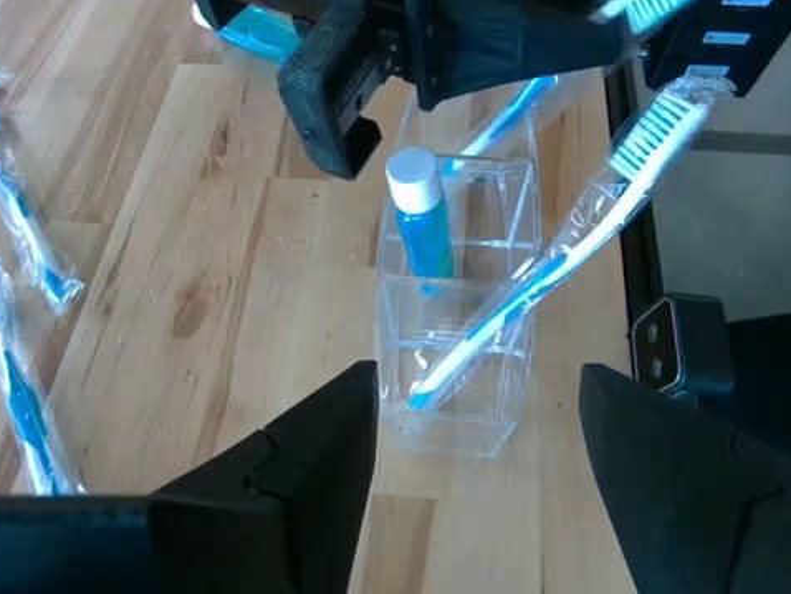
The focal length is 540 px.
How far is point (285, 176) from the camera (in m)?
0.359
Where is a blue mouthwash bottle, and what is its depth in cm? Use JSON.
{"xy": [412, 169], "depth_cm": 23.2}
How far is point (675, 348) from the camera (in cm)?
24.8
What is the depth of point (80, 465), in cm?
27.6
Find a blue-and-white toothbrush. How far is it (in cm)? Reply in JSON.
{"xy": [614, 197], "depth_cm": 19.0}
